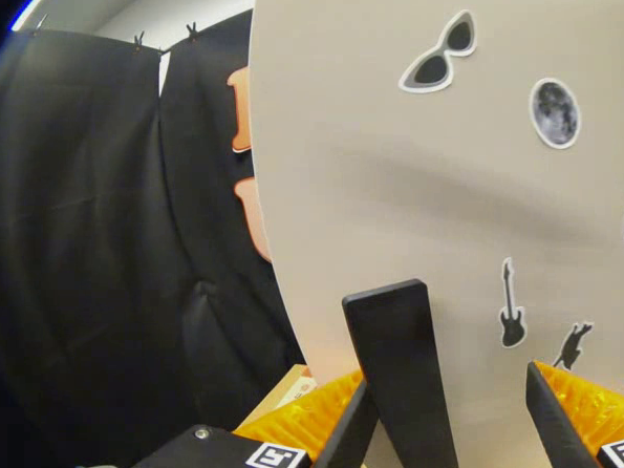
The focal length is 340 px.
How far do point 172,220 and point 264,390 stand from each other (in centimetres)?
69.7

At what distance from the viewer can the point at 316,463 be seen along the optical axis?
85 millimetres

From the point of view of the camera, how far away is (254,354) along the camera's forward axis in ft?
3.518

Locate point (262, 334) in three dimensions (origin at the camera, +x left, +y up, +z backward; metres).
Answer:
(0.179, -0.356, -1.066)

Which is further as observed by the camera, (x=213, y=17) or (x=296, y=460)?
(x=213, y=17)

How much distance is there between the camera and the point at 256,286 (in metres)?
1.042

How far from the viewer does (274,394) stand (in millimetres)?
894

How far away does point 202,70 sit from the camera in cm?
101.6

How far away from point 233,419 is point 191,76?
4.303 feet

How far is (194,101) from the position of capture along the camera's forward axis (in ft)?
3.399

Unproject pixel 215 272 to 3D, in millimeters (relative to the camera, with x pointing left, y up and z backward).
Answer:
(317, -134, -1070)

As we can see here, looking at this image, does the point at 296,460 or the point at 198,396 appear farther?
the point at 198,396

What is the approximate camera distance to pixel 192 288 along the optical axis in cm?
107.6

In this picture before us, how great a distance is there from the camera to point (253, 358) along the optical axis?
1.074 meters

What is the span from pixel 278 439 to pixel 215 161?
40.19 inches

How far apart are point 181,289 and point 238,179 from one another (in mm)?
437

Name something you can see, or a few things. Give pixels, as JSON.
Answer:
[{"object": "moon", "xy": [555, 113]}]
